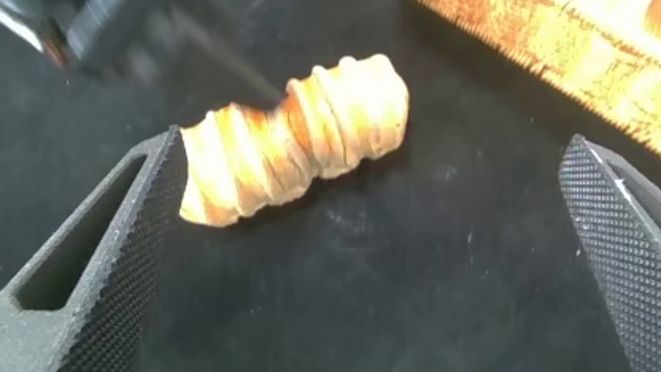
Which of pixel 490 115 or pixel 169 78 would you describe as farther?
pixel 169 78

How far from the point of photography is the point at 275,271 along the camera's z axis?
11.24 inches

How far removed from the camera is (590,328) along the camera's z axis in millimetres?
251

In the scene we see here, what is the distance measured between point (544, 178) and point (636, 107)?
58 mm

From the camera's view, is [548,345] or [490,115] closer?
[548,345]

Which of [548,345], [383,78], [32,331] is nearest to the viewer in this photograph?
[32,331]

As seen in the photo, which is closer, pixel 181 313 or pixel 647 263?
pixel 647 263

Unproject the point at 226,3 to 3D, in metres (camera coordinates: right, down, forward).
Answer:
(-0.072, -0.127, 0.356)

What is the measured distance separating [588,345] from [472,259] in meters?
0.067

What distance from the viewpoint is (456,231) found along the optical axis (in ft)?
0.913

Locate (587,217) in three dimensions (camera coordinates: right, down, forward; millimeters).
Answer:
(57, 7, 115)

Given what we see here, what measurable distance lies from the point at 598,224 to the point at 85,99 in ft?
1.080

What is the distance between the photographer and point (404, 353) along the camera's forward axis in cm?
26.1

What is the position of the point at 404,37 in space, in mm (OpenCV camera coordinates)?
(47, -95, 326)

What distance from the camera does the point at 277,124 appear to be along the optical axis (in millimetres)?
275

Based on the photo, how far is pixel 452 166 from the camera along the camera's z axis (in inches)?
11.48

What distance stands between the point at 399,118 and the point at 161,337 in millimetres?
175

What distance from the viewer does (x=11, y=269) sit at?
308 mm

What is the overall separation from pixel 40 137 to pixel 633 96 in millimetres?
353

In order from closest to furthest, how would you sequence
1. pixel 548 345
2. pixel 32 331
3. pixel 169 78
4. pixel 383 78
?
1. pixel 32 331
2. pixel 548 345
3. pixel 383 78
4. pixel 169 78

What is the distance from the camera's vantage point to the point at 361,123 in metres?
0.275

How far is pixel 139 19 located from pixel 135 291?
142 millimetres

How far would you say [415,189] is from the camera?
290 millimetres
